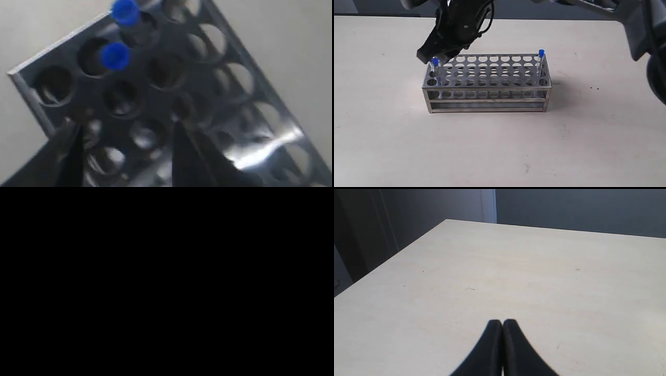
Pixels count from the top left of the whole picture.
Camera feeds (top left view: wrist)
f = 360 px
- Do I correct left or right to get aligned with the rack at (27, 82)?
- Pretty sure it's left.
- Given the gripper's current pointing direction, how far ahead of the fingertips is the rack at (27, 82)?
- 0.063 m ahead.
